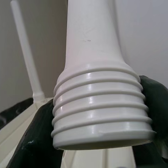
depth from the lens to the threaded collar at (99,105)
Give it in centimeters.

about 5.8 centimeters

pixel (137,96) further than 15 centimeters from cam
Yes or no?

no

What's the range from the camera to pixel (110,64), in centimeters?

about 6.5 centimeters

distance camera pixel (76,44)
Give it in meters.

about 0.082 meters

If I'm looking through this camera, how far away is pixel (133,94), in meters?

about 0.064 meters

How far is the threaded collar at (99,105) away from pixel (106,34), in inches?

about 1.8 inches

